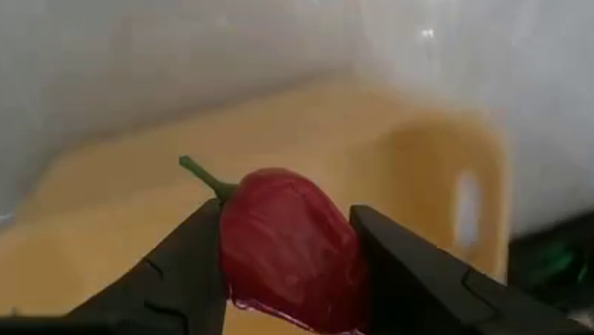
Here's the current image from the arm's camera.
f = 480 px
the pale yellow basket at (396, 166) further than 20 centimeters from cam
Yes.
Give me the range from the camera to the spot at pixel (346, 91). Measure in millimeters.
The spot at pixel (346, 91) sits 220 millimeters from the camera.
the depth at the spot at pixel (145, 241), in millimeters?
Measured from the camera, the spot at pixel (145, 241) is 247 millimeters away.
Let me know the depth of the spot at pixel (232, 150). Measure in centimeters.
The z-distance from the camera to the spot at pixel (232, 150) is 17.9 centimeters.
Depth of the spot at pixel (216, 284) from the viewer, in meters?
Measured from the camera, the spot at pixel (216, 284) is 0.082 meters away.
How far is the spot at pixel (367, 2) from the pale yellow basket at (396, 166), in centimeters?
Measured in 3D, the distance from the spot at pixel (367, 2) to the pale yellow basket at (396, 166) is 8.6 centimeters.
